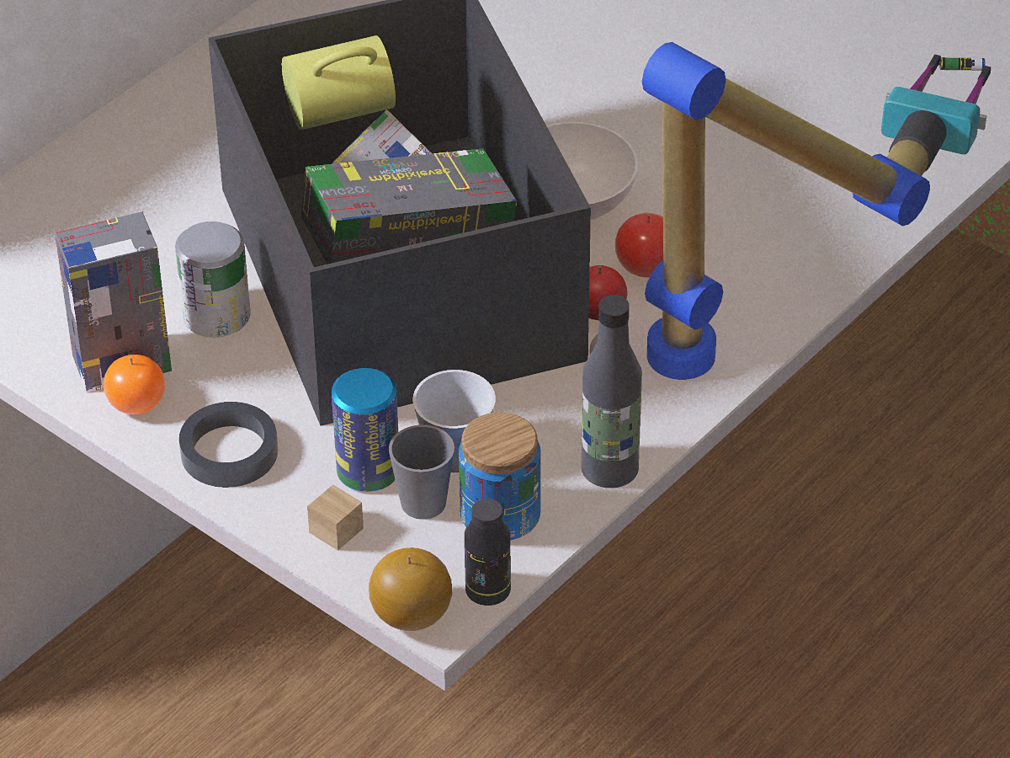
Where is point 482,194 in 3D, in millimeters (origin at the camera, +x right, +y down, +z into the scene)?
(-24, -195, 3243)

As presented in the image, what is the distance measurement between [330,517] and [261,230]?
382 mm

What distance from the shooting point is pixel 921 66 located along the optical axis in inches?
144.16

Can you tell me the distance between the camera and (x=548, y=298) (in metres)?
3.223

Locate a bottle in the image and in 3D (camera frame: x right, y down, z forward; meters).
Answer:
(611, 401), at (0.107, 0.022, 3.085)

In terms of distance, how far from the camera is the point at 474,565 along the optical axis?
3.025 meters

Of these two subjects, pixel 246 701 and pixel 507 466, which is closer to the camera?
pixel 507 466

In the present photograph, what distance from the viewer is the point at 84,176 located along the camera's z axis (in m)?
3.529

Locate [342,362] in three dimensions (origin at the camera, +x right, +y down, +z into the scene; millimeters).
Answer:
(-169, -17, 3187)

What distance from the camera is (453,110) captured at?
353.6 cm

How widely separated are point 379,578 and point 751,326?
57.8 cm

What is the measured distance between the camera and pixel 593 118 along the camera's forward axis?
3.597 meters

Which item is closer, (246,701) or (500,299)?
(500,299)

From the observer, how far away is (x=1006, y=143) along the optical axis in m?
3.560

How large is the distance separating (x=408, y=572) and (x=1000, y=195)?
1.791 metres

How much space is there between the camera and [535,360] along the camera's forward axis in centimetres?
328.0

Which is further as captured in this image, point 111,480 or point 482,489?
point 111,480

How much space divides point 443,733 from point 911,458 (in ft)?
2.648

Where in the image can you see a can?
(213, 279)
